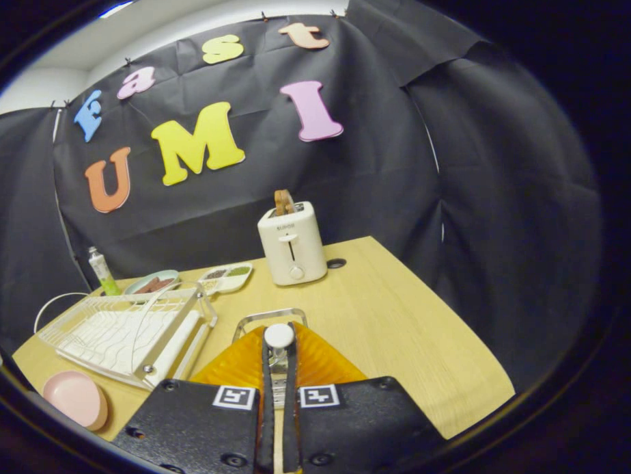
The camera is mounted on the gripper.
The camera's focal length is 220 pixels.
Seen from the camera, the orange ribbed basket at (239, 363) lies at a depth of 8.7 centimeters.
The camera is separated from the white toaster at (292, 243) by 42.0 centimeters.
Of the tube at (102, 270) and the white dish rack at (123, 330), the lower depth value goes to the white dish rack.
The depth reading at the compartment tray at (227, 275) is 54.8 centimeters.
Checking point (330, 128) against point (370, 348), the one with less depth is point (370, 348).
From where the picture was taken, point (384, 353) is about 22.0 centimeters away.
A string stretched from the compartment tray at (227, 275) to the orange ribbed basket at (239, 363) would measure 50.5 centimeters.
